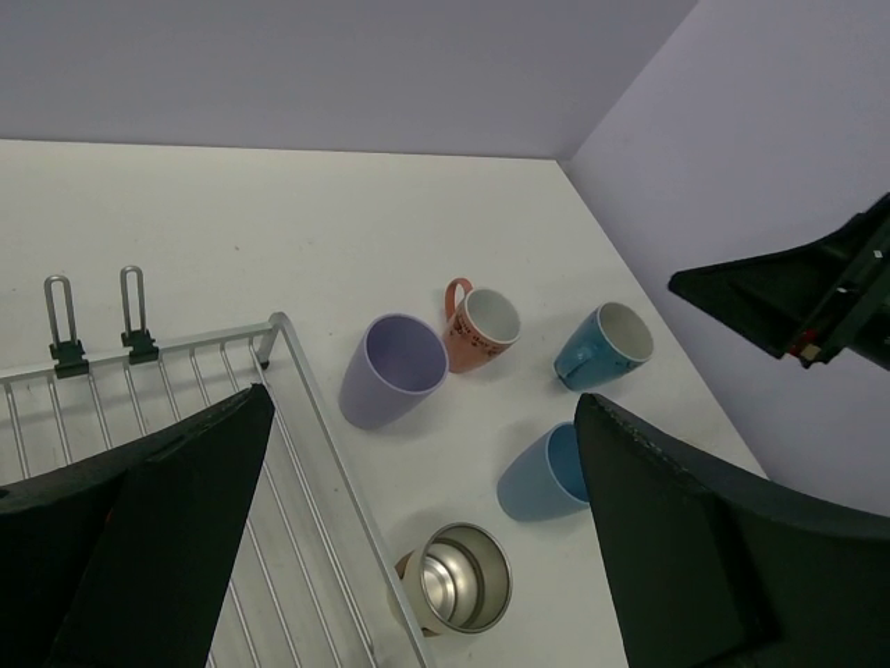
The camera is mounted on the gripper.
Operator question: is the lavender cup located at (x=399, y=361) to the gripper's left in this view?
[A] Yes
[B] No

A

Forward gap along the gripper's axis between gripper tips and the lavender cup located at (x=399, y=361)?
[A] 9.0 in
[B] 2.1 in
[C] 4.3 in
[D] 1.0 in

A

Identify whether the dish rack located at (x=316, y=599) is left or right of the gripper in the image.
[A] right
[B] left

B

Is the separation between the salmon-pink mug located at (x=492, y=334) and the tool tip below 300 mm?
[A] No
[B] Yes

A

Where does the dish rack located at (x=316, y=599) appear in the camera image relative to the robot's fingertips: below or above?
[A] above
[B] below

B

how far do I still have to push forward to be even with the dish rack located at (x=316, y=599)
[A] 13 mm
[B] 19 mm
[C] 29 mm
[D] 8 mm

C

